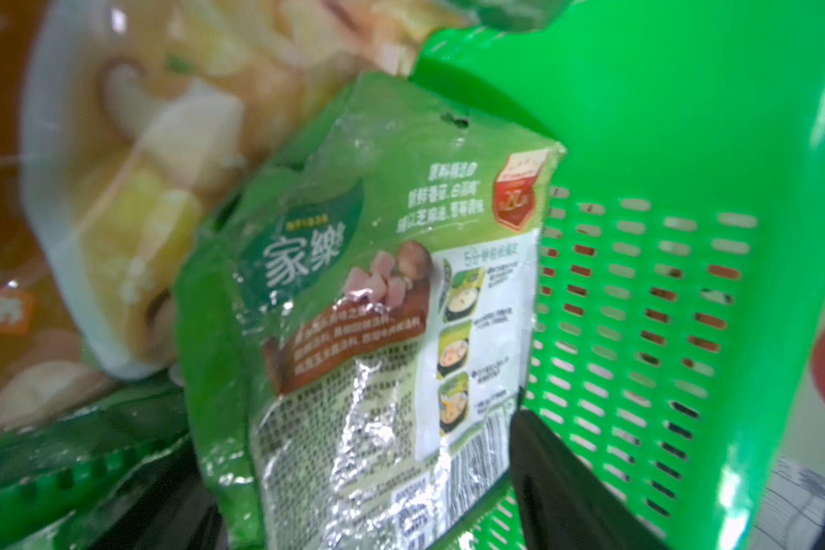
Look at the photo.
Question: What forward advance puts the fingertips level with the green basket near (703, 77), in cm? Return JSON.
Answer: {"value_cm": 3.2}

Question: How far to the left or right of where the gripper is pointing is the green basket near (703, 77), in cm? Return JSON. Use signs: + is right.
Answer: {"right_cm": 8.0}

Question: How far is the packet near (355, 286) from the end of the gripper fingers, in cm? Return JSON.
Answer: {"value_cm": 4.0}

